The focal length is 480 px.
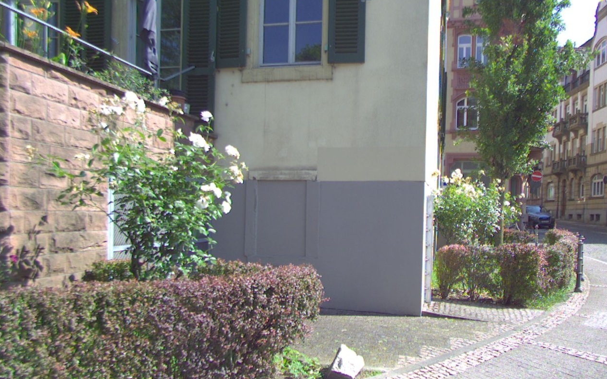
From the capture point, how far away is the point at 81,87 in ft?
15.1

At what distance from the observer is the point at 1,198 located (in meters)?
3.80

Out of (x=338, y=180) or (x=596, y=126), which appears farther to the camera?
(x=596, y=126)

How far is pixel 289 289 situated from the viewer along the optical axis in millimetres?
6588

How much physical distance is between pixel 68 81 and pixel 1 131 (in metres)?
0.84

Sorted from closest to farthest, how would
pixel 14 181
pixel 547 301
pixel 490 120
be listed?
pixel 14 181 → pixel 547 301 → pixel 490 120

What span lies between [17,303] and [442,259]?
544 cm

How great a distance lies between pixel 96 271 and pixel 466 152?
24.9 metres

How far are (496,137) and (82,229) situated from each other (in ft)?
32.2

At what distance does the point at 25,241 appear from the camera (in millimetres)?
3945

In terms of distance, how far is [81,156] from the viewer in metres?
3.85

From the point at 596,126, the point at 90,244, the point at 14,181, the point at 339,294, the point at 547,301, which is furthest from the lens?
the point at 596,126

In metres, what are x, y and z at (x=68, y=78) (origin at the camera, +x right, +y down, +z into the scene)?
(-2.08, -0.94, 4.48)

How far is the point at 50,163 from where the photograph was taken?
13.9ft

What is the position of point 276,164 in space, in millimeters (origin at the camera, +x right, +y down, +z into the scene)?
(-368, -317, 6769)

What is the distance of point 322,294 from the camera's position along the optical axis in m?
6.44

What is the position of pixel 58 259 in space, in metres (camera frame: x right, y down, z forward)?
(-2.09, 0.59, 4.22)

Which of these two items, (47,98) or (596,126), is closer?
(47,98)

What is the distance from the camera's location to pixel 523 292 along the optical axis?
7.39 m

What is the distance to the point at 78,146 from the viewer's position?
4.54 metres

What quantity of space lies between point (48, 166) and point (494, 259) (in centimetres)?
584

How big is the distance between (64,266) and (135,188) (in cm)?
115
